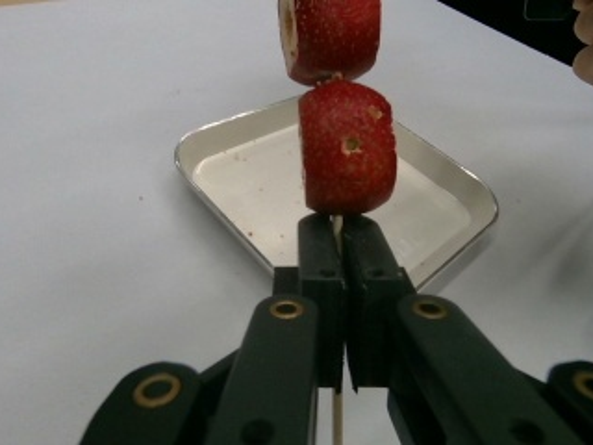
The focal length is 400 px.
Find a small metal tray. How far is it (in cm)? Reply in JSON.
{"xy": [239, 154], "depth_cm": 25.3}
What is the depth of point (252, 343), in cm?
6.3
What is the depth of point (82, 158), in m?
0.232
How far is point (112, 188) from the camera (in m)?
0.220
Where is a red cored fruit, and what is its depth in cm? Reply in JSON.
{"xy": [349, 141], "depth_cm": 8.7}
